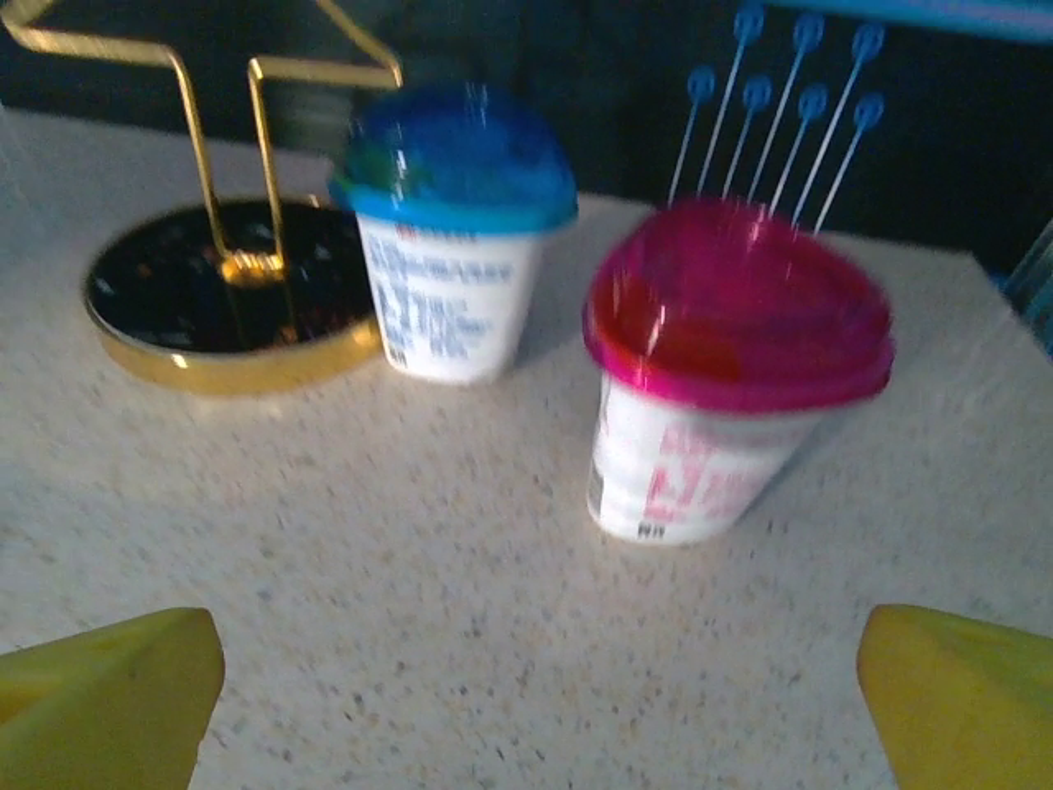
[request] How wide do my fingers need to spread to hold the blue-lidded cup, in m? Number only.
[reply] 0.089
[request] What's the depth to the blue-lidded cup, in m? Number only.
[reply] 0.242
